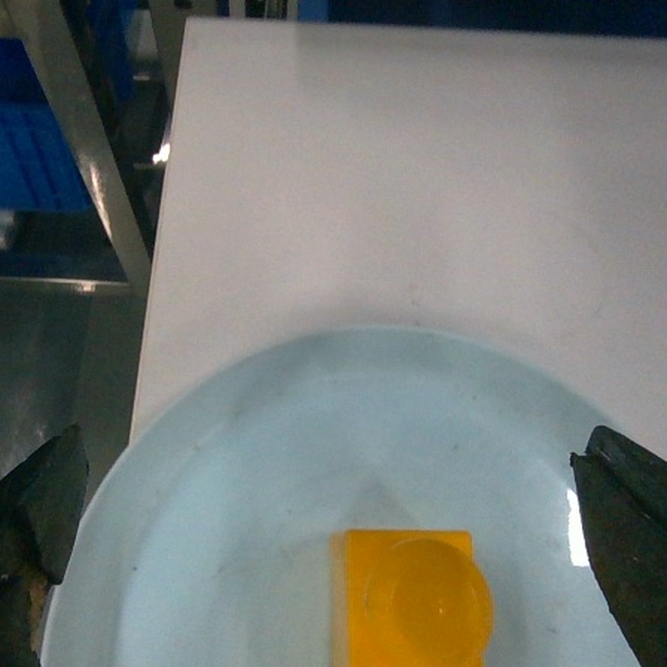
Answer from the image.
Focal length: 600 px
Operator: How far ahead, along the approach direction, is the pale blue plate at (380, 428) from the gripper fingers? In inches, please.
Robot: Approx. 2.8 inches.
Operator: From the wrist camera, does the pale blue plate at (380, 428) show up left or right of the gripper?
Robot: Right.
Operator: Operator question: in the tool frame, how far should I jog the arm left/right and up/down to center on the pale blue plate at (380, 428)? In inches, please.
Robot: Right: 1.0 inches; down: 2.2 inches.
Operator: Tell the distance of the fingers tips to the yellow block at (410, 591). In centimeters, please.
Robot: Approx. 4.2 centimeters.
